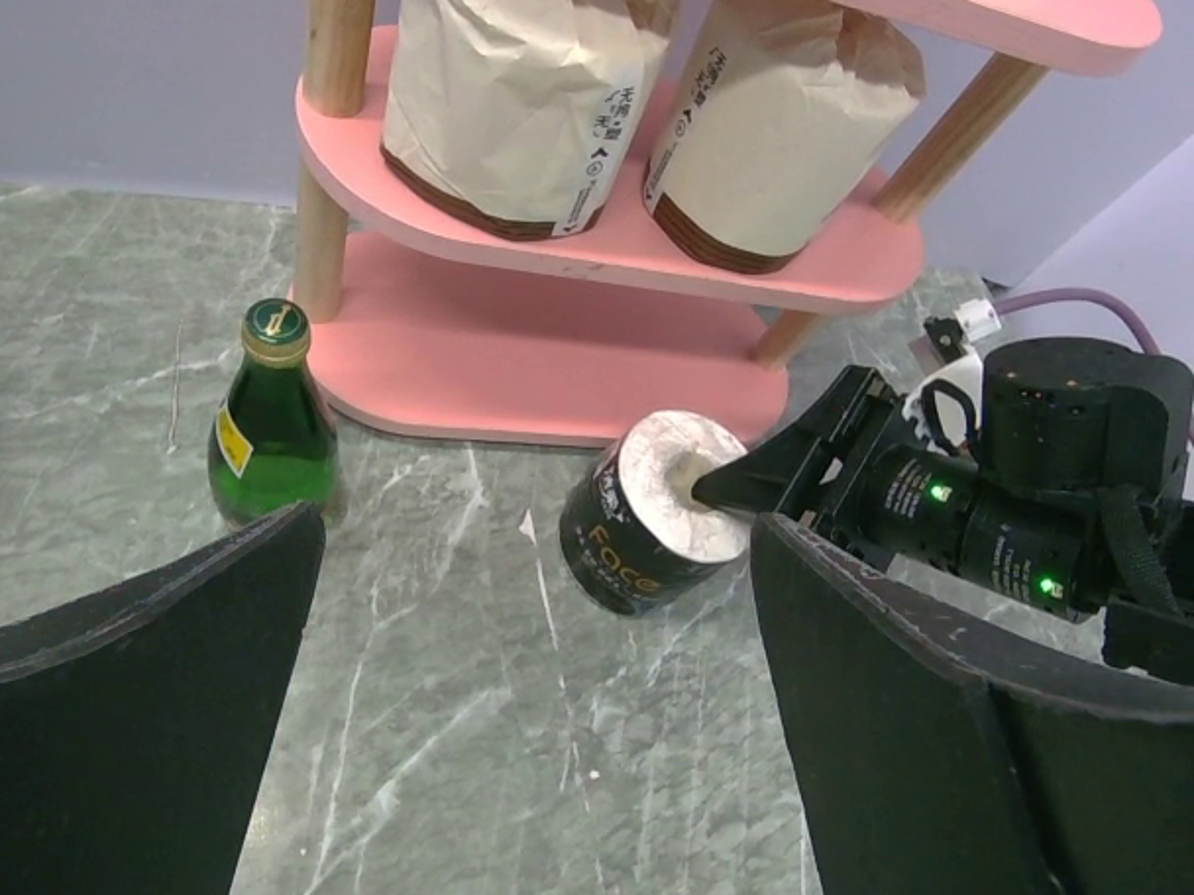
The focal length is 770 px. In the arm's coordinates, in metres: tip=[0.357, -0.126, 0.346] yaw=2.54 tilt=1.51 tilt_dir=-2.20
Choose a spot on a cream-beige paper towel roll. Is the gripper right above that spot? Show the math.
Cream-beige paper towel roll: at (529, 63)
Spot straight below the gripper: (353, 812)
Offset right in the image ≈ -0.001 m
Offset up in the image ≈ 0.220 m
Image right, in the arm's axes = (cos(yaw), sin(yaw)) = (cos(2.54), sin(2.54)) = (-0.824, 0.566)
Image up, in the arm's axes = (-sin(yaw), cos(yaw)) = (-0.566, -0.824)
Move = offset right · image right + offset up · image up = -0.001 · (-0.824, 0.566) + 0.220 · (-0.566, -0.824) = (-0.124, -0.182) m
Target = tip + move = (0.357, -0.126) + (-0.124, -0.182) = (0.233, -0.308) m
Length of the move = √((-0.124)² + (-0.182)²) = 0.220 m
Lined up (within 0.02 m)? 0.220 ≥ 0.02, so no
